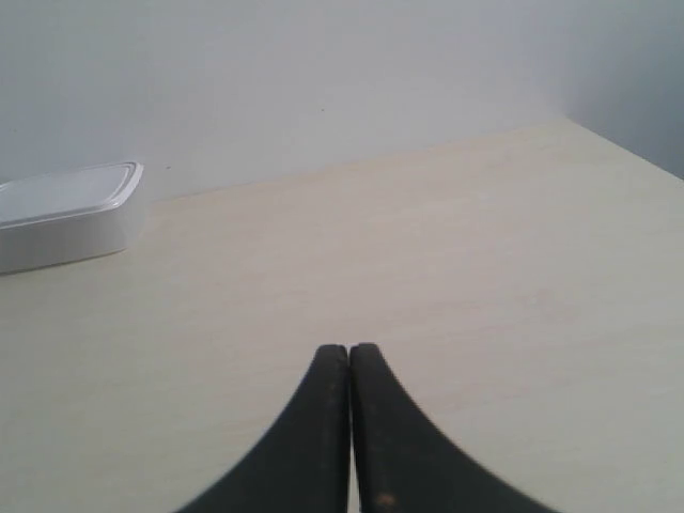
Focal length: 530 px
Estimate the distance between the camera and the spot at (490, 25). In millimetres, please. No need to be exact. 654 mm
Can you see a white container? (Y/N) Y
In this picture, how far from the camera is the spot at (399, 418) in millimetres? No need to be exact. 84 mm
